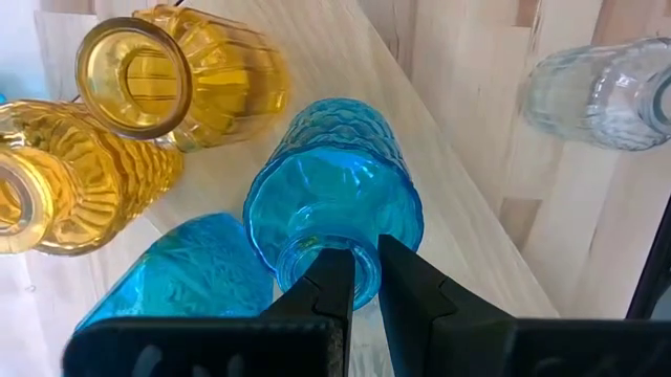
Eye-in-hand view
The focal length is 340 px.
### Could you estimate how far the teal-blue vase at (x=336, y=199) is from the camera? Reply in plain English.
The camera is 4.2 inches from the teal-blue vase at (x=336, y=199).

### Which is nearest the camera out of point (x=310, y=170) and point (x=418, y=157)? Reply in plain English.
It's point (x=310, y=170).

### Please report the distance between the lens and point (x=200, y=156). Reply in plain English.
Maybe 8.8 inches.

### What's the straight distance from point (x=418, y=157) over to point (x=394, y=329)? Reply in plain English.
About 6.0 inches.

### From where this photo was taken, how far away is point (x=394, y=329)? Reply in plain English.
The depth is 3.4 inches.

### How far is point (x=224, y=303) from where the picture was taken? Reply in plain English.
Depth: 6.0 inches.

